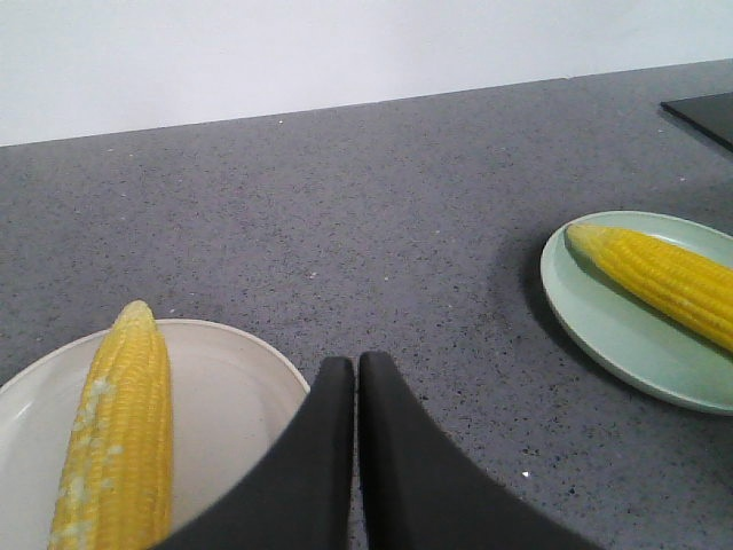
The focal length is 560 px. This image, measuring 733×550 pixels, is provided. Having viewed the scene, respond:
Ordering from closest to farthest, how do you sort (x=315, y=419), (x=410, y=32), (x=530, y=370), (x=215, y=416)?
(x=315, y=419)
(x=215, y=416)
(x=530, y=370)
(x=410, y=32)

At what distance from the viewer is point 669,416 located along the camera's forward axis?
36.2 cm

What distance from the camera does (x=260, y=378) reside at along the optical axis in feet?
1.14

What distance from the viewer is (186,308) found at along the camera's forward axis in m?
0.41

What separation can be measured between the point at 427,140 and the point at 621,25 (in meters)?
0.34

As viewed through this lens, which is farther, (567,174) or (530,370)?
(567,174)

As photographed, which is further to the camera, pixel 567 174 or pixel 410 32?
pixel 410 32

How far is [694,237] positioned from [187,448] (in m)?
0.42

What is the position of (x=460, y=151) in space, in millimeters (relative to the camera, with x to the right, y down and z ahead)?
(115, -102, 602)

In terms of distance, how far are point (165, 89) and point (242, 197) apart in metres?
0.16

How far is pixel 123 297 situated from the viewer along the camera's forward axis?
0.42 m

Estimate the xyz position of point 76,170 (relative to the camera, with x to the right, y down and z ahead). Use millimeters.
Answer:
(-261, -74, 541)

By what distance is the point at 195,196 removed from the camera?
518 mm

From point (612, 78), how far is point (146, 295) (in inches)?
25.95

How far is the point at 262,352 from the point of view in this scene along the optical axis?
0.35 meters

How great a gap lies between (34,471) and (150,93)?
15.57 inches

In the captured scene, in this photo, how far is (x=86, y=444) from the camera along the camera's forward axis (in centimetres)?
27.9

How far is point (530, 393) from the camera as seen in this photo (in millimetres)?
369

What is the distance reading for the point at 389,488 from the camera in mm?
73

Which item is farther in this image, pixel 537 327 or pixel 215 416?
pixel 537 327

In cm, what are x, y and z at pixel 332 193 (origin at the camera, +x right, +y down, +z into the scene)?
(-1.9, -5.2, 53.2)

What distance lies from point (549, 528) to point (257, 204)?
469 mm

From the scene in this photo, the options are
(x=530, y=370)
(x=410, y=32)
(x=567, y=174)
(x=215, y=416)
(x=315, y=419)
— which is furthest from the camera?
(x=410, y=32)
